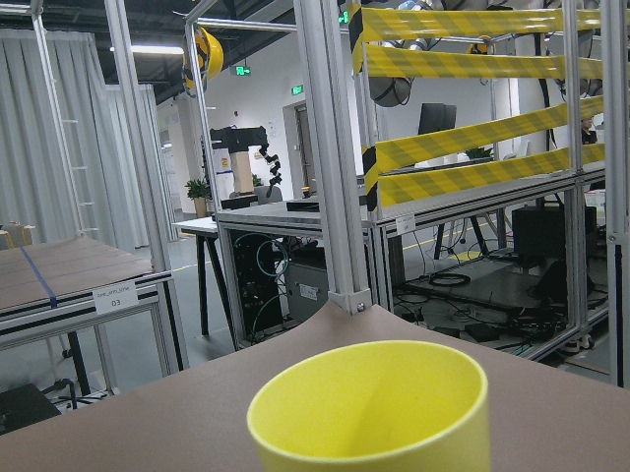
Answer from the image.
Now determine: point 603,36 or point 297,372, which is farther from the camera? point 603,36
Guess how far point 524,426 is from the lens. around 26.7 cm
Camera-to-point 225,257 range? around 231.1 cm
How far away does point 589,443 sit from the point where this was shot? around 24.4 cm
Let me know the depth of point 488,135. around 164.4 cm
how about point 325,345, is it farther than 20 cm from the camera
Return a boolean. true
